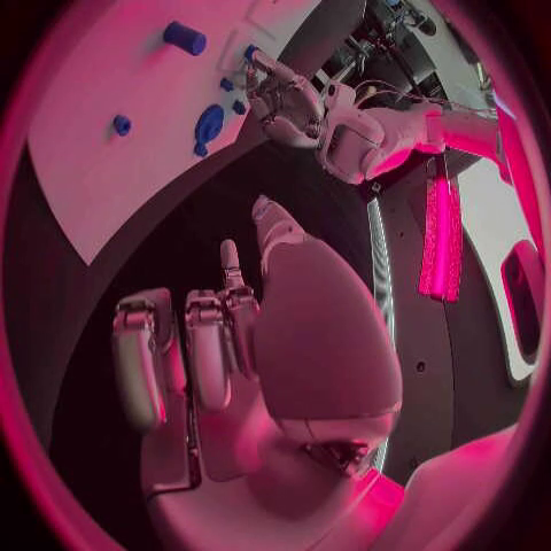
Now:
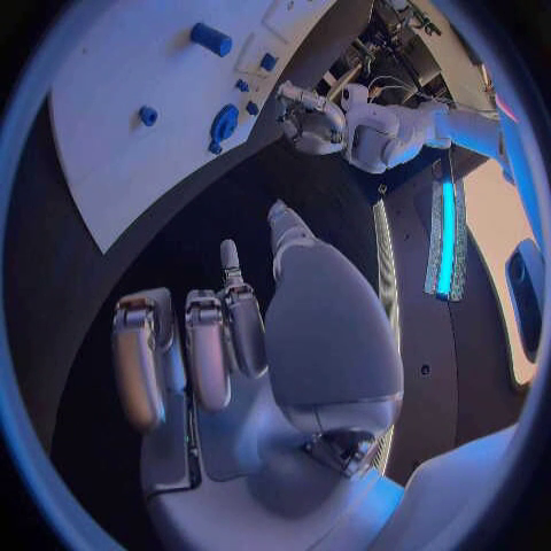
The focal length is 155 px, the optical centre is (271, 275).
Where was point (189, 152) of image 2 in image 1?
[172, 156]
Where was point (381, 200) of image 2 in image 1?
[375, 198]
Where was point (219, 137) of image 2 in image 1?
[204, 138]
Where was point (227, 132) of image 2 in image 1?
[213, 133]
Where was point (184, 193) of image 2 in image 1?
[170, 198]
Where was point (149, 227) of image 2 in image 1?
[135, 235]
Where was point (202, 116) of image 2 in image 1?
[184, 118]
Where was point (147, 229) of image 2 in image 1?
[132, 237]
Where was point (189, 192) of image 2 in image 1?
[176, 196]
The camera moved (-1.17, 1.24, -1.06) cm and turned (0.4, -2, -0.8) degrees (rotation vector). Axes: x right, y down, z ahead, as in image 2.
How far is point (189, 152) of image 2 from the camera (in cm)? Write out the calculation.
Match in image 1: (172, 156)
Lens distortion: too large to triangulate
Estimated depth ~ 20.3 cm
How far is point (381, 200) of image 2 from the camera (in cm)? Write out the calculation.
Match in image 1: (375, 198)
Lens distortion: too large to triangulate
Estimated depth ~ 220.0 cm
